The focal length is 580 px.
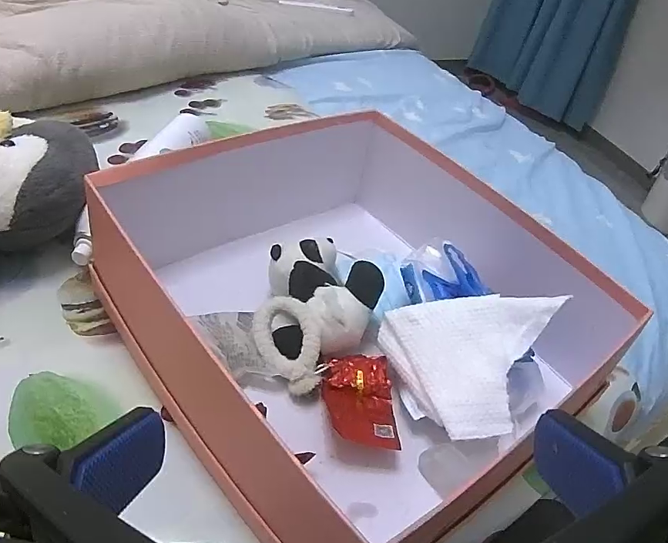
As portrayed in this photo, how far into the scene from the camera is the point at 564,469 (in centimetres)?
11.2

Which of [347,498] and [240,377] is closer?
[347,498]

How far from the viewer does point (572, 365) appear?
0.482m

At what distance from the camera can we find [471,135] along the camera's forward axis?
0.853 meters

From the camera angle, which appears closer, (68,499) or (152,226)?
(68,499)

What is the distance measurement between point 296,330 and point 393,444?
0.400ft

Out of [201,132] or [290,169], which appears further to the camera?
[201,132]

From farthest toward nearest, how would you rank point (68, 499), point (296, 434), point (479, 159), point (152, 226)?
1. point (479, 159)
2. point (152, 226)
3. point (296, 434)
4. point (68, 499)

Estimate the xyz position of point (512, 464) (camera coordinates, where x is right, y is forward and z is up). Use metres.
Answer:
(0.112, 0.337, -0.121)

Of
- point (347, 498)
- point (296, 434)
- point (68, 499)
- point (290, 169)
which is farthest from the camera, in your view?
point (290, 169)

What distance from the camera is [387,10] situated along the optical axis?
2067mm

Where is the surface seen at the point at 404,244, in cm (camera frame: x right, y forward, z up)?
(7.5, 60.7, 2.9)

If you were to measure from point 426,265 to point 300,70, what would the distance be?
532mm

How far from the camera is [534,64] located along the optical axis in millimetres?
2257

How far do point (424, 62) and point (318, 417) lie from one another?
0.832 m

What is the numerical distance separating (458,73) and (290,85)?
6.205 feet

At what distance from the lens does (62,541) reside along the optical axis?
0.068 metres

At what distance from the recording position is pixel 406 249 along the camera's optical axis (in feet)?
1.976

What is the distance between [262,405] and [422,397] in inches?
4.63

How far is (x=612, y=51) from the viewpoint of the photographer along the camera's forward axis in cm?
207.9

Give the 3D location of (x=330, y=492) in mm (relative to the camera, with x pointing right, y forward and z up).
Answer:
(-3, 381, -153)

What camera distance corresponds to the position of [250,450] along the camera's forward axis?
0.991 feet

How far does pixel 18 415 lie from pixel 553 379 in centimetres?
45.2
